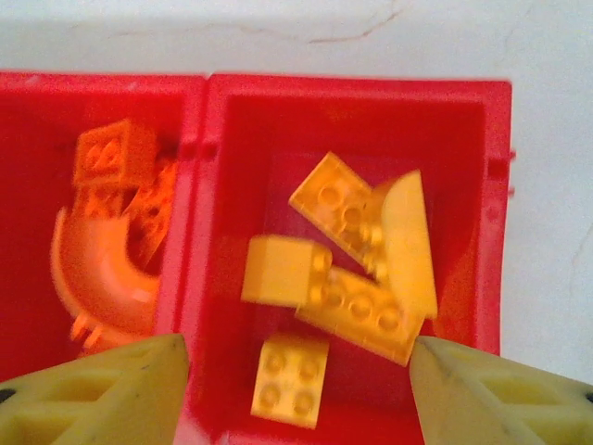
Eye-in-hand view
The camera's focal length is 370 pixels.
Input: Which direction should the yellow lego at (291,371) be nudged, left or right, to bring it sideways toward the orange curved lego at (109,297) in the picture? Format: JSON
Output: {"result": "left"}
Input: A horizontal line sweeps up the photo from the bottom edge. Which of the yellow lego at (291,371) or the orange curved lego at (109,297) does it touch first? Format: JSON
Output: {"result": "the yellow lego"}
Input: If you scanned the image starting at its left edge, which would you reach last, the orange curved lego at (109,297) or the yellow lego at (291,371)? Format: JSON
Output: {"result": "the yellow lego"}
